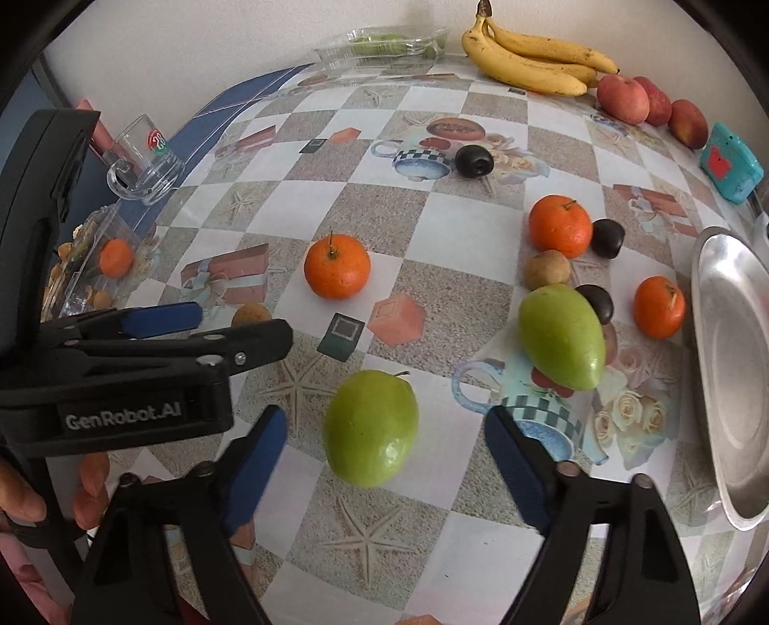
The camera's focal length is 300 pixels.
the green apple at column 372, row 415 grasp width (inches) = 1.4
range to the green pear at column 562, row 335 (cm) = 10.7
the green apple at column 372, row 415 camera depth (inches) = 4.2
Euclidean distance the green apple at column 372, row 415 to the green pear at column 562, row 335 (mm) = 84
